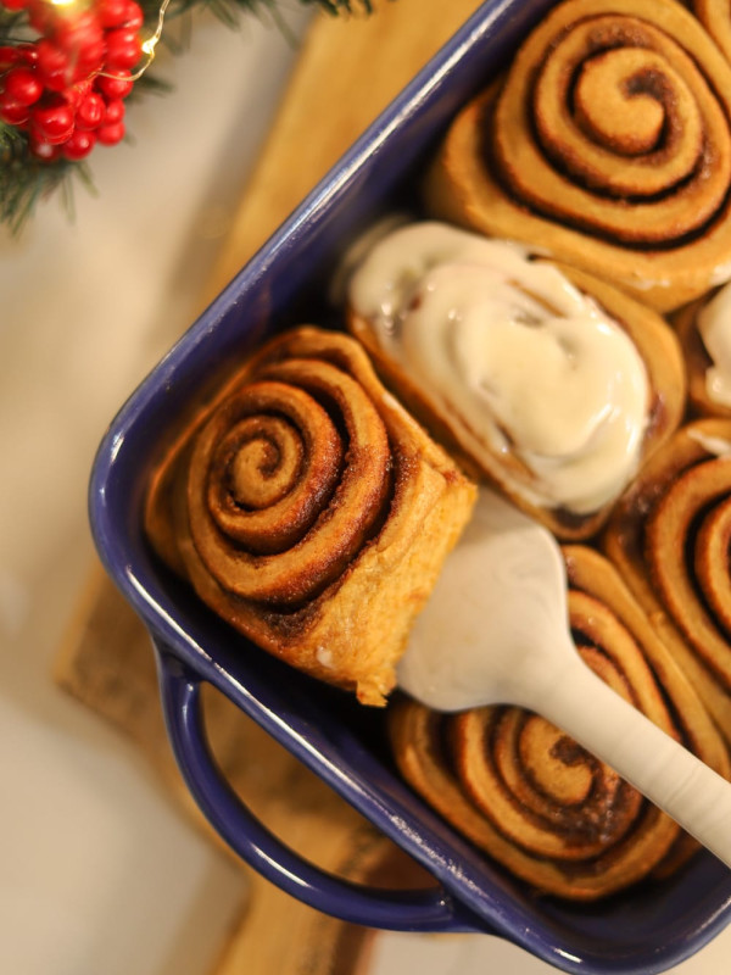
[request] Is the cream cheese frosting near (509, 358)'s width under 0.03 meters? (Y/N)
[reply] N
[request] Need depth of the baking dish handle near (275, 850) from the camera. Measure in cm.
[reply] Somewhere near 33.8 centimeters.
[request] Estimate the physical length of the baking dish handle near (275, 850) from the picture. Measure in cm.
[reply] 10.2 centimeters, roughly.
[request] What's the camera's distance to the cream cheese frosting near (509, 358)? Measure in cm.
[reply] Looks like 34.2 centimeters.
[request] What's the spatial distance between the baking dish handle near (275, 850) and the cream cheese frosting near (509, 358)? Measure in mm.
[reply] ~127 millimeters
